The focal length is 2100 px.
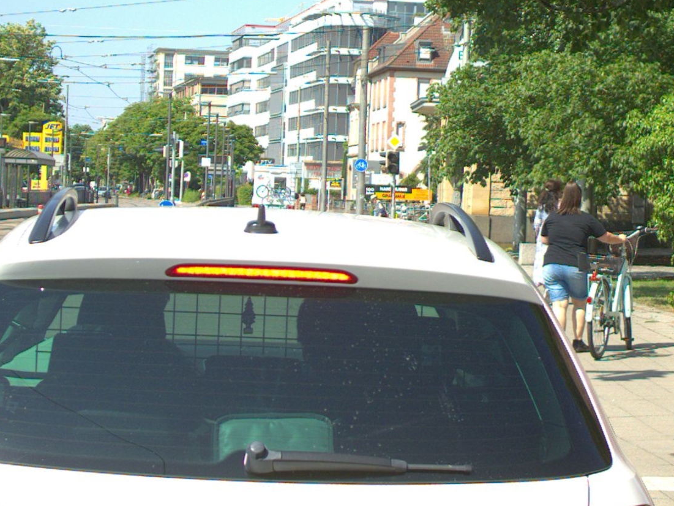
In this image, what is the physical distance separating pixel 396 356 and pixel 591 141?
35.9m

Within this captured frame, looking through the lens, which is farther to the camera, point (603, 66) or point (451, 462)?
point (603, 66)

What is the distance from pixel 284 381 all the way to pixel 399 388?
0.71 ft

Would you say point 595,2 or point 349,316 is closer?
point 349,316

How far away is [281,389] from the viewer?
385 centimetres

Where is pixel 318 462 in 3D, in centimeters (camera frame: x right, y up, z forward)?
(-3, -37, 378)

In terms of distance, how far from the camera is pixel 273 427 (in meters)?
3.77

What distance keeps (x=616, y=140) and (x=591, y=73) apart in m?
1.44

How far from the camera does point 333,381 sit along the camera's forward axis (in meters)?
3.85

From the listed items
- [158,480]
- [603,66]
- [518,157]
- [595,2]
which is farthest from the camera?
[518,157]

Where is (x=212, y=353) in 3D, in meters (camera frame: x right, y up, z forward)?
(-0.23, -0.18, 3.85)

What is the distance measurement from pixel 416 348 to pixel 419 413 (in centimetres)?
14

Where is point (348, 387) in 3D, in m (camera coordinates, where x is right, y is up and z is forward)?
(0.02, -0.23, 3.65)

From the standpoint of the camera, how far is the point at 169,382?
12.5ft

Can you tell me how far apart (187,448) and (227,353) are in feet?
0.61

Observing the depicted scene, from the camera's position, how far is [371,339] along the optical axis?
379 centimetres

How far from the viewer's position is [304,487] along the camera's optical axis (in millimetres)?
3649

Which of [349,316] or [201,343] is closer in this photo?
[201,343]

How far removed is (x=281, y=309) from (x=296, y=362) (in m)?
0.12

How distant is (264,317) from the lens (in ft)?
12.9

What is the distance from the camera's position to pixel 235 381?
3817 millimetres

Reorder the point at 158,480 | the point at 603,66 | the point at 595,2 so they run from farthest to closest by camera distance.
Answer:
the point at 603,66
the point at 595,2
the point at 158,480

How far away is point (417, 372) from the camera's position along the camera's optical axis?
12.2ft
